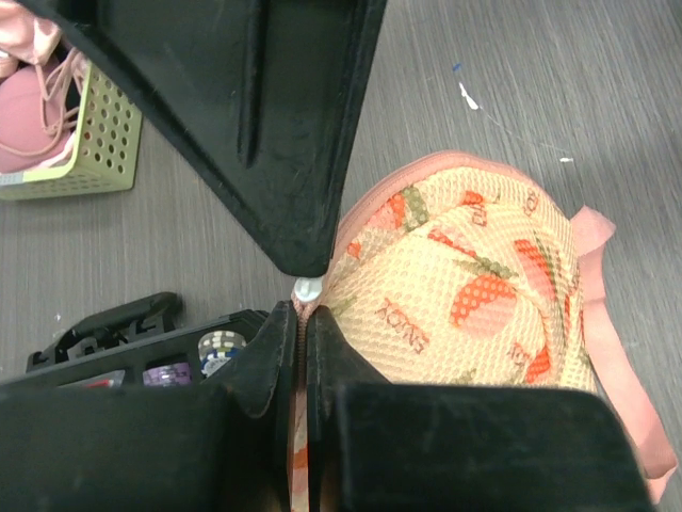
Prompt: For the log: distance between the surface at <102, 260> and the surface at <451, 64>?
(A) 15.1 inches
(B) 32.2 inches
Response: (A)

Prompt: What's the distance to the surface at <88, 367> from the camera position?
(A) 6.9 inches
(B) 14.7 inches
(C) 66.4 inches
(D) 31.2 inches
Response: (B)

Prompt: how far away is the surface at <119, 126> from the camera in this shot
(A) 27.6 inches
(B) 6.9 inches
(C) 11.0 inches
(D) 17.4 inches
Response: (D)

Prompt: The surface at <102, 260> and the surface at <451, 64>: which one is nearer to the camera?
(A) the surface at <451, 64>
(B) the surface at <102, 260>
Response: (A)

Prompt: What is the distance between the camera and the surface at <318, 243>?
(A) 7.8 inches
(B) 4.6 inches
Response: (B)

